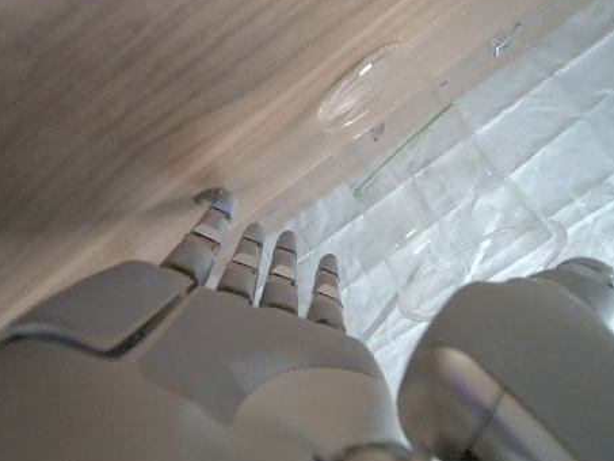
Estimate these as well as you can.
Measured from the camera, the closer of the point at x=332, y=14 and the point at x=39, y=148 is the point at x=39, y=148.
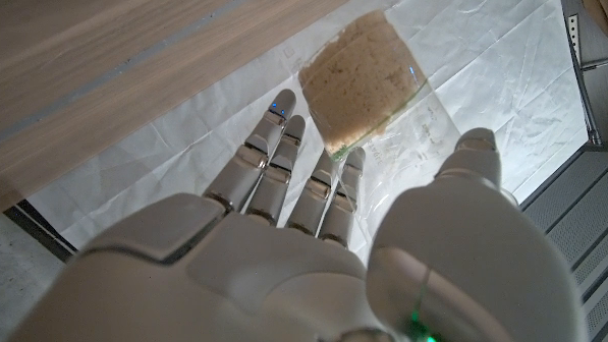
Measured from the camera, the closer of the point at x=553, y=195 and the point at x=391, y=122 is the point at x=391, y=122.
